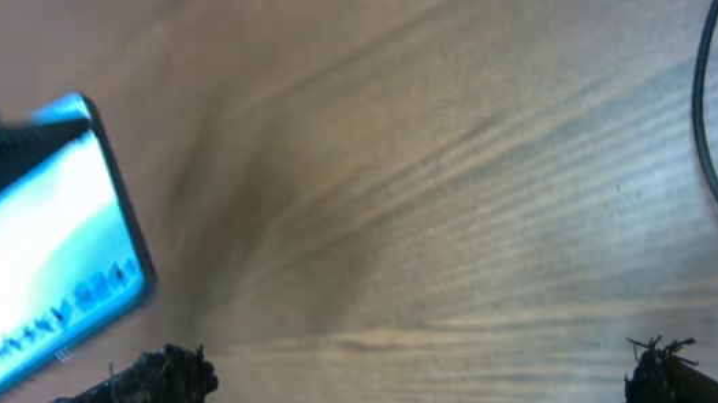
the phone at [56, 261] horizontal side vs hand:
left
TCP approach distance the phone at [56, 261] (centimetres):
8
